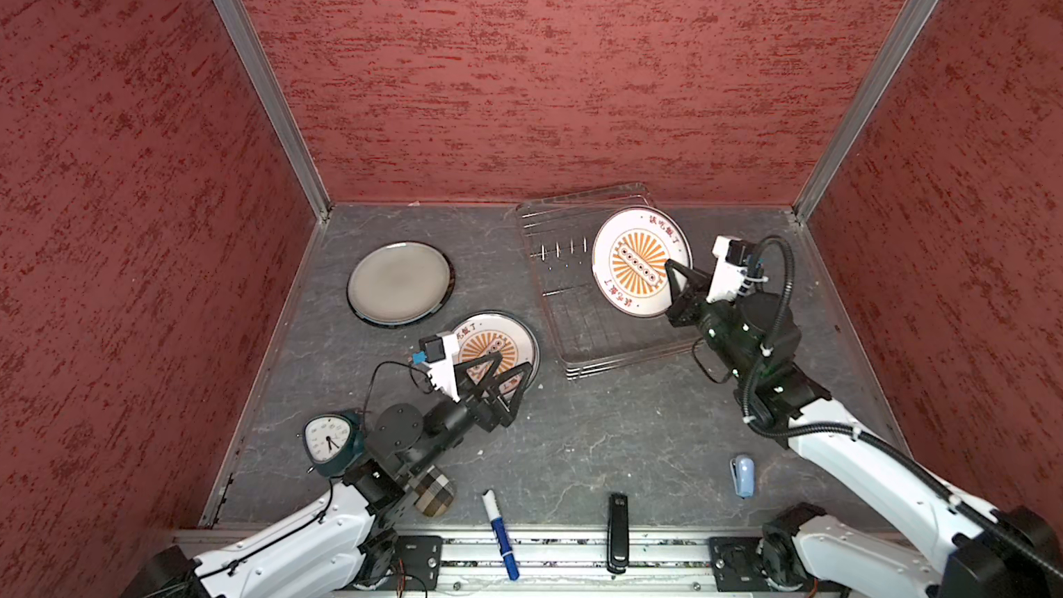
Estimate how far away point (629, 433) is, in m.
0.887
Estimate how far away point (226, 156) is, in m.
0.905
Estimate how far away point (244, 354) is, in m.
0.959
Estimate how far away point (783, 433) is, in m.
0.588
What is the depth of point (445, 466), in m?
0.848
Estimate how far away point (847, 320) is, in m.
1.112
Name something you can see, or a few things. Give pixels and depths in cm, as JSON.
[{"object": "dark striped rim plate", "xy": [395, 284], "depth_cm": 105.5}, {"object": "plain cream white plate", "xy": [397, 284], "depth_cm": 105.7}, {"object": "black remote stick", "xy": [617, 506], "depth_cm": 78.3}, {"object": "green alarm clock", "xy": [338, 439], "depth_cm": 83.3}, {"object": "plaid glasses case", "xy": [436, 491], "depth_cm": 78.6}]
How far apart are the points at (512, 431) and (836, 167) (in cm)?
93.7
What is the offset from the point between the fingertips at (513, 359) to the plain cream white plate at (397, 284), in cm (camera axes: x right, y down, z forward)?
-26.1, -9.5, 30.4
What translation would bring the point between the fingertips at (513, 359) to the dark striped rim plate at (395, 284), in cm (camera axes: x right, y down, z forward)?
-26.3, -9.4, 30.3
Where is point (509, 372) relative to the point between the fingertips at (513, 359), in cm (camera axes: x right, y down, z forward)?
-0.2, 0.3, -6.5
